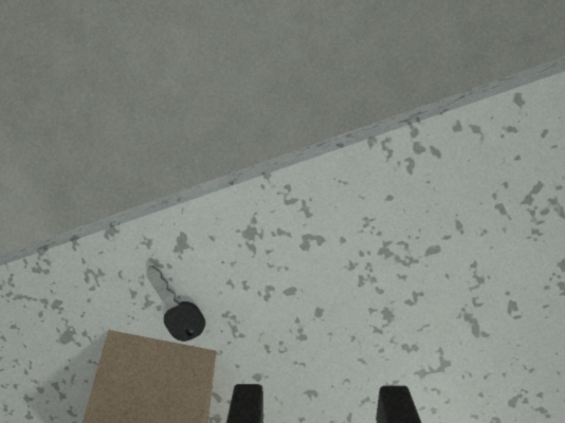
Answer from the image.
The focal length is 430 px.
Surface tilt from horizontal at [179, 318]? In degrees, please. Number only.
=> 0
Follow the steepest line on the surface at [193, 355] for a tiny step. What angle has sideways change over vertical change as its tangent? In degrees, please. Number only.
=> 59
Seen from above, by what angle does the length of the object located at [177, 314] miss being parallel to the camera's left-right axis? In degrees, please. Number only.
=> 61
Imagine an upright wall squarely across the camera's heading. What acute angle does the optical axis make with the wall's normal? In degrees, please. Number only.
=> 71
